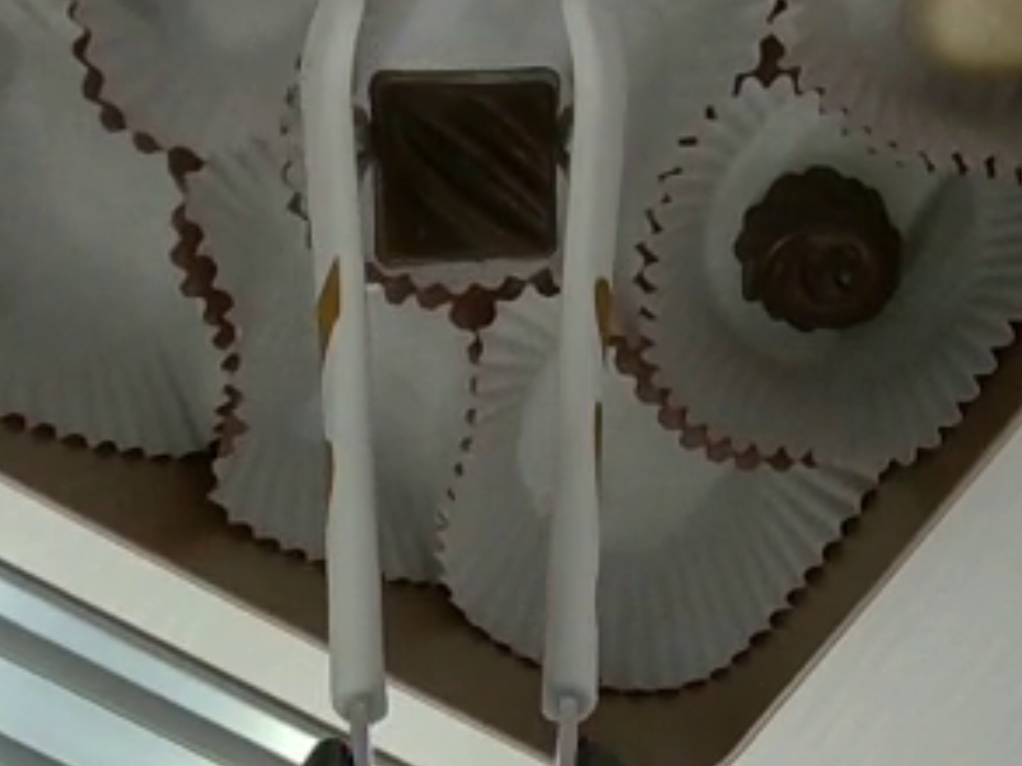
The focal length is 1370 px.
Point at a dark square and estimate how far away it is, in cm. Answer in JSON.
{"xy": [463, 141], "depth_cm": 17.9}
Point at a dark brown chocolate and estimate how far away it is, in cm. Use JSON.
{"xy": [820, 246], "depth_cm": 23.8}
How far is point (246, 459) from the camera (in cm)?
24.3
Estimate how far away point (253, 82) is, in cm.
22.7
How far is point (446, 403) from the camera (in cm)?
25.0
